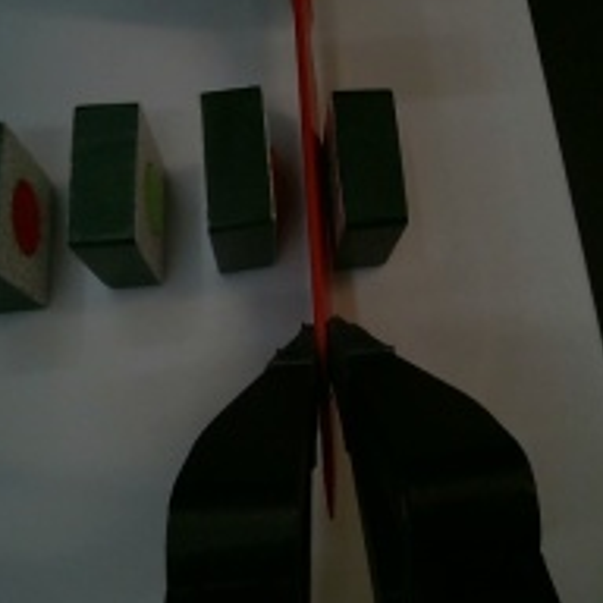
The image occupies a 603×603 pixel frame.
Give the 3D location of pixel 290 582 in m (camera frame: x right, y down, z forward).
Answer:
(-0.002, 0.031, 0.072)

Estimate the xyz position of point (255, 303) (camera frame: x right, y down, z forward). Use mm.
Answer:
(-17, 0, 180)

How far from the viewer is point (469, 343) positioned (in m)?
0.180

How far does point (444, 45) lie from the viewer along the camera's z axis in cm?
20.3

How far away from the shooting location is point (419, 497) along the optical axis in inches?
2.84

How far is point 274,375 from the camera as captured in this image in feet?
0.355

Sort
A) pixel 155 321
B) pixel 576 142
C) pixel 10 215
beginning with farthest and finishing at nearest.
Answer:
pixel 576 142, pixel 155 321, pixel 10 215

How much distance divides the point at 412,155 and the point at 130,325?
11.9 centimetres

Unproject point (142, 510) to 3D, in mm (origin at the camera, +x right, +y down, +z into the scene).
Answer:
(-53, 52, 166)

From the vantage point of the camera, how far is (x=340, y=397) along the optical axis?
0.126m

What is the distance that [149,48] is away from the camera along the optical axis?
0.649 ft

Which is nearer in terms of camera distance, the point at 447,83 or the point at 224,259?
the point at 224,259

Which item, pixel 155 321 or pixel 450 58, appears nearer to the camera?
pixel 155 321

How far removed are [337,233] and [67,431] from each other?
0.106m

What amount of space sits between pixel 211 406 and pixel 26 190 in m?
0.083

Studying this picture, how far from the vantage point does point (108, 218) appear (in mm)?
144

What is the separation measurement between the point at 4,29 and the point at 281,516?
204 millimetres

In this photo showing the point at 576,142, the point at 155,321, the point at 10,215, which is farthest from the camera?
the point at 576,142

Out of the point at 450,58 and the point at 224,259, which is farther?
the point at 450,58

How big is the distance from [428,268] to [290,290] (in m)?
0.053

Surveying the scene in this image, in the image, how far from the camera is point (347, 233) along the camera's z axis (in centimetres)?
15.0

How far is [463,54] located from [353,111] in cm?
8.1

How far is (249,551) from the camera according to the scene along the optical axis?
0.071 meters
